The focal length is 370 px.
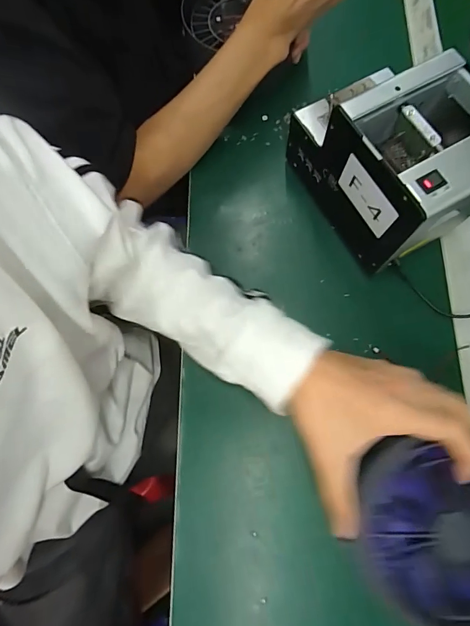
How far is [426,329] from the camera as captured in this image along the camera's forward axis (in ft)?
1.320

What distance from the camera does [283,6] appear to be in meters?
0.355

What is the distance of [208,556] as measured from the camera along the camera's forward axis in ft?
1.214

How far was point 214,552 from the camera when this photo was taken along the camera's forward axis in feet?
1.217

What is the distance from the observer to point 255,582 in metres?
0.365

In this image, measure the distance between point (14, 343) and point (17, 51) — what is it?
0.844 feet

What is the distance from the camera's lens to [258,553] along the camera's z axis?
368 millimetres

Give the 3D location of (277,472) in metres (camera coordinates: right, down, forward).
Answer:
(0.045, 0.157, 0.387)

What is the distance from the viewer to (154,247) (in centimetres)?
34.8

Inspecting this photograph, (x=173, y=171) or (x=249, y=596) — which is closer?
(x=249, y=596)

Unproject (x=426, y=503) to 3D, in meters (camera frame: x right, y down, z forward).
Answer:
(0.140, 0.136, 0.278)

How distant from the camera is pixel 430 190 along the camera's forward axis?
27.5 cm

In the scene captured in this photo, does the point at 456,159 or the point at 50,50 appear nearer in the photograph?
the point at 456,159

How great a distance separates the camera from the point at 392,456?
0.927ft

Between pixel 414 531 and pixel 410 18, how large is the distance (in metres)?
0.626

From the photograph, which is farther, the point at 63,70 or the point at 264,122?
the point at 264,122

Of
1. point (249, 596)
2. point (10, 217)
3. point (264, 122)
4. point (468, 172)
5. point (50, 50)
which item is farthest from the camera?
point (264, 122)

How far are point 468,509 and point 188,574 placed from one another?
25.0 cm

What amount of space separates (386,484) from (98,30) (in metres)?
0.533

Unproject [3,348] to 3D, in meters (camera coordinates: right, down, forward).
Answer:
(-0.140, 0.019, 0.234)

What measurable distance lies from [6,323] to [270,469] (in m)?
0.280

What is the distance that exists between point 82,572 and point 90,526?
5.5cm

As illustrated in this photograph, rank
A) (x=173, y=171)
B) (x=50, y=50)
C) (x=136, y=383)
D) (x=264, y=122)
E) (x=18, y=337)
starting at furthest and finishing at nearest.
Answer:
(x=136, y=383) > (x=264, y=122) > (x=173, y=171) > (x=50, y=50) > (x=18, y=337)
